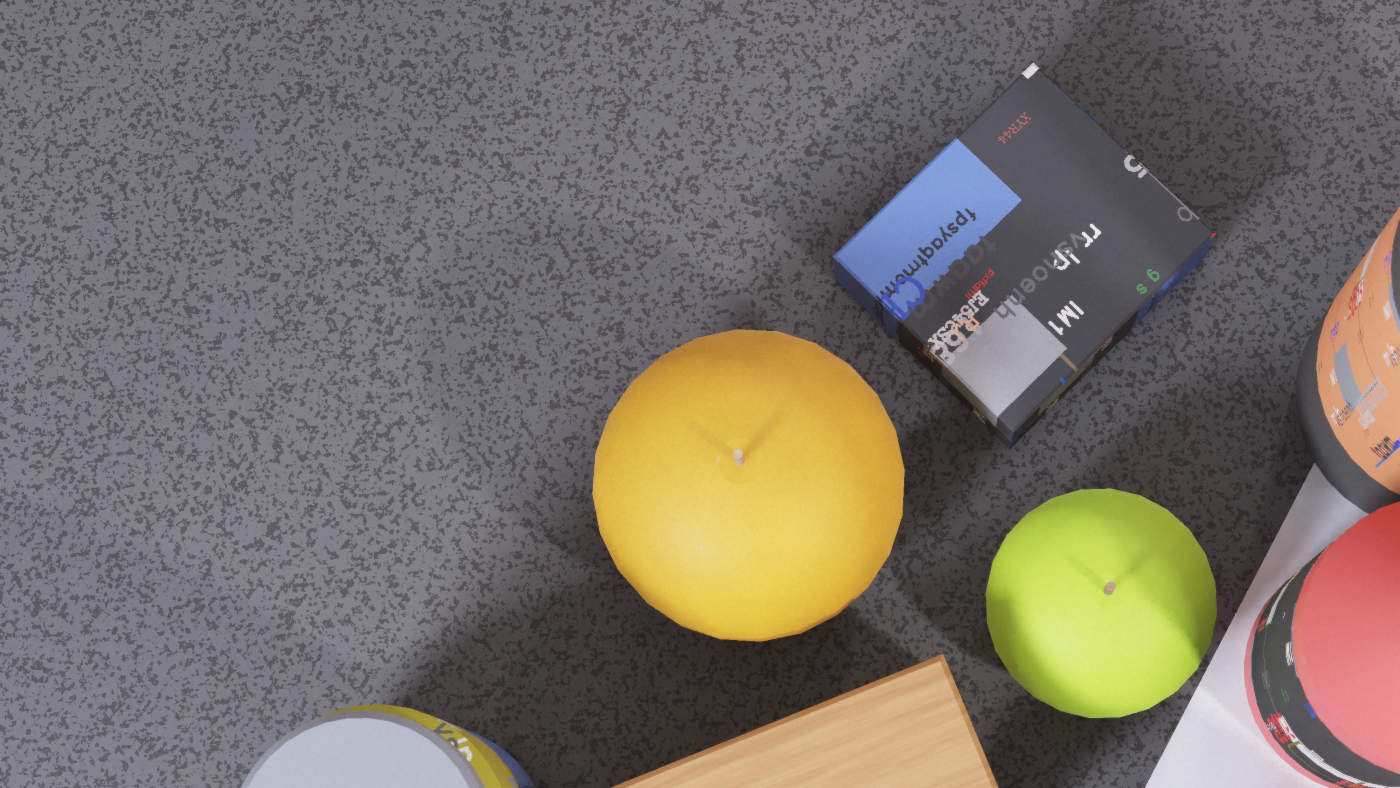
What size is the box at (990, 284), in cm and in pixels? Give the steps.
True size ≈ 8.2 cm
Edge pixels: (917, 358), (1125, 150)
Size in the image = √((1125 − 917)² + (358 − 150)²) = 294 px
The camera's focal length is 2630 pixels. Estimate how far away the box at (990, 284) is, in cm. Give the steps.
Distance from the camera = focal length × true size ÷ size in the image = 2630 × 8.2 ÷ 294 = 73.4 cm
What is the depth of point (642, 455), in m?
0.685
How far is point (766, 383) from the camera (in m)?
0.684
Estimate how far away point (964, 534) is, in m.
0.746
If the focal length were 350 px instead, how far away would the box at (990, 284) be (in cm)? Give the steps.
Distance from the camera = focal length × true size ÷ size in the image = 350 × 8.2 ÷ 294 = 9.8 cm
